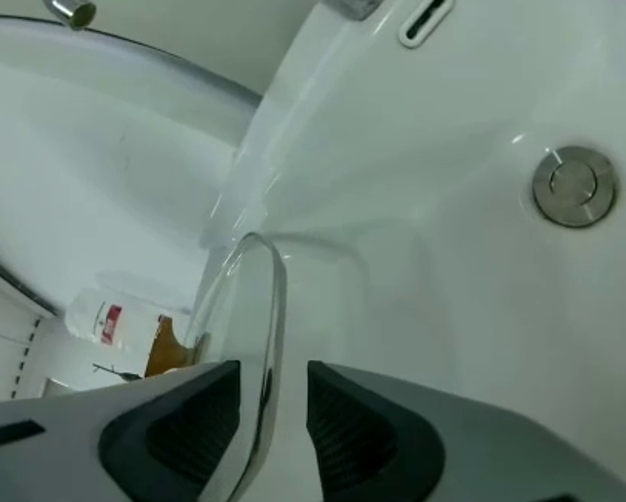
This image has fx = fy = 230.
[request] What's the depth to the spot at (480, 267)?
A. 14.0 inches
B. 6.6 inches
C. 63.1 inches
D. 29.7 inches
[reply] B
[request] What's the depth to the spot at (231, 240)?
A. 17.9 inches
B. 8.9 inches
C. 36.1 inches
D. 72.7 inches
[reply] A
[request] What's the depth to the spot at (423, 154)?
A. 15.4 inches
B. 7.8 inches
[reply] B
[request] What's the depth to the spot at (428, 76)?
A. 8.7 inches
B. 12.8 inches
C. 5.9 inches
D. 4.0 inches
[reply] C
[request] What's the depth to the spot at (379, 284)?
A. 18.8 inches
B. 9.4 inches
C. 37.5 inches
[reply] B
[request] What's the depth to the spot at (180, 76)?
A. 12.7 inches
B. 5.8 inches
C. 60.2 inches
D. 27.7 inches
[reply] A
